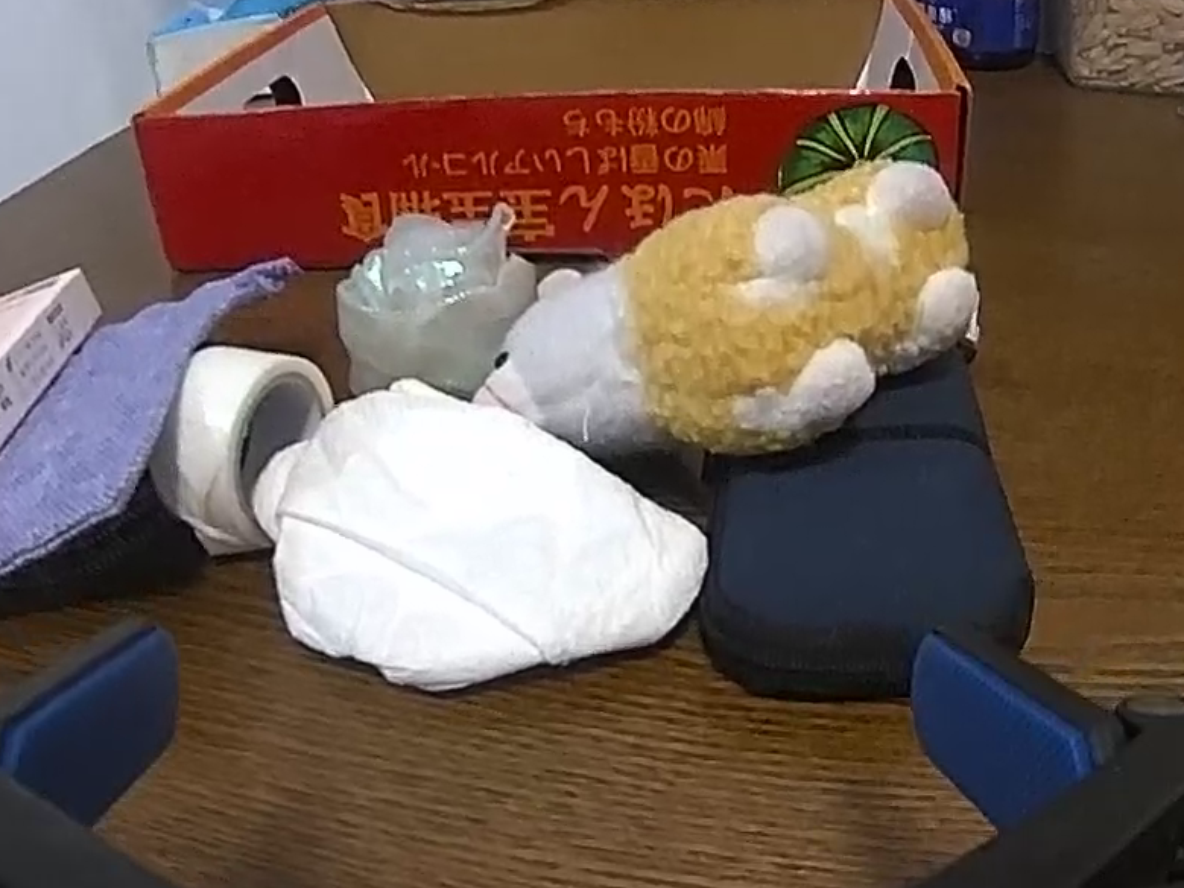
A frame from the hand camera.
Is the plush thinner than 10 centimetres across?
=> yes
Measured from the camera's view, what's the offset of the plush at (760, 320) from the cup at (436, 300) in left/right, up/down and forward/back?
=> right by 7.6 centimetres, then down by 0.8 centimetres, then back by 7.1 centimetres
